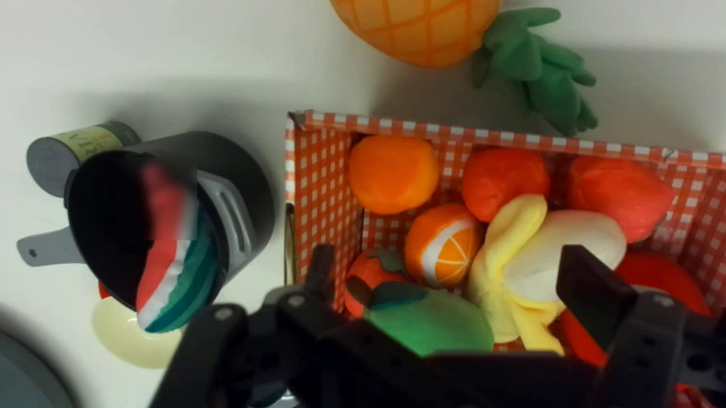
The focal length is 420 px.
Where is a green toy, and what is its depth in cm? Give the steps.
Pixel: (427, 318)
Endpoints: (368, 308), (493, 338)
Size in the image = sqrt((493 - 368)**2 + (338 - 308)**2) = 129 px
Physical size ~ 7.3 cm
Distance = focal length * physical size / size in the image = 420 * 7.3 / 129 = 23.8 cm
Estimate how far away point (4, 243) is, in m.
0.398
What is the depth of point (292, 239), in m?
0.219
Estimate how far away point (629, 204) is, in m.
0.218
